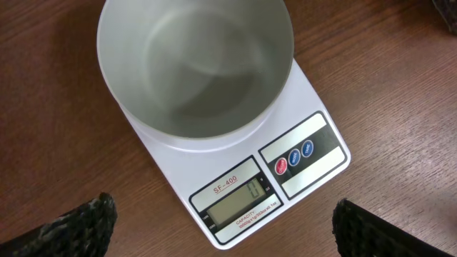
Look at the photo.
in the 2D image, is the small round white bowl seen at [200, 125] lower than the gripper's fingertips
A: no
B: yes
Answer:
A
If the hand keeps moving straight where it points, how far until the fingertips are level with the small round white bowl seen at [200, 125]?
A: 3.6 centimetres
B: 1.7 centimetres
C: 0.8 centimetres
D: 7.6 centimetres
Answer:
D
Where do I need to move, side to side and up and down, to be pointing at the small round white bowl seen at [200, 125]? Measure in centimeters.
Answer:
1.9 centimetres left; 0.3 centimetres up
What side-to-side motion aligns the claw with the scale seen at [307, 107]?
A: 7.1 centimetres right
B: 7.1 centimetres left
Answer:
A
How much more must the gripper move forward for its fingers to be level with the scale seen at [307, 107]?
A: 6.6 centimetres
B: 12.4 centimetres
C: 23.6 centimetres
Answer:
B
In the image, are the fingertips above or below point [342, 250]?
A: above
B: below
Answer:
A
